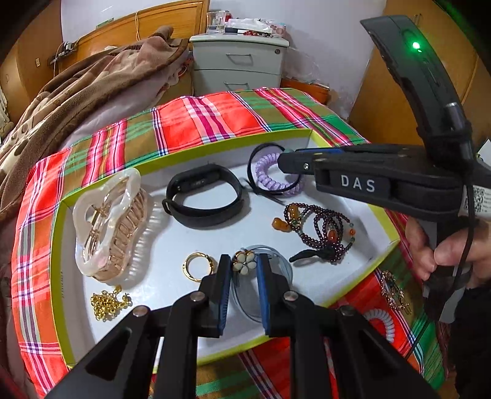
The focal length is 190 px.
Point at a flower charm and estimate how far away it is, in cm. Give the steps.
Position in the image: (244, 259)
Endpoints: (244, 249), (244, 275)
Span in pixels = 275 - 249 = 26 px
Physical span ≈ 1.7 cm
Distance from the camera = focal length · physical span / span in pixels = 190 · 1.7 / 26 = 12.4 cm
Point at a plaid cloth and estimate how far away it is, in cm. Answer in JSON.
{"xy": [188, 122], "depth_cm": 21.7}
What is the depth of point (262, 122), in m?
0.237
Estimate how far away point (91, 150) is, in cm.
19.3
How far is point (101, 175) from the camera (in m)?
0.170
